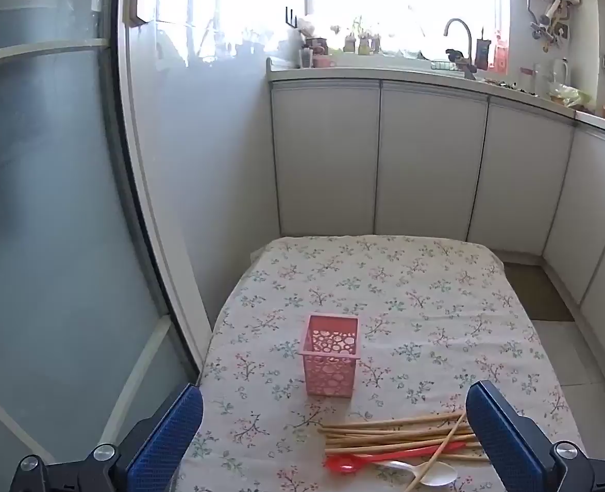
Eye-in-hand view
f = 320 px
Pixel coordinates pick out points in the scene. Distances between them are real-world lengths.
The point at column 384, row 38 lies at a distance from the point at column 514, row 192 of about 1040 millimetres.
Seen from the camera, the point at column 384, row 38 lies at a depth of 1402 millimetres.
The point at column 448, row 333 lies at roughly 523 millimetres from the camera.
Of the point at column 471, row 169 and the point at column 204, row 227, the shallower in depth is the point at column 204, row 227.
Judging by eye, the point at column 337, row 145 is 1171 millimetres from the camera.
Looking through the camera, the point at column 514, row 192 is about 1083 millimetres away.
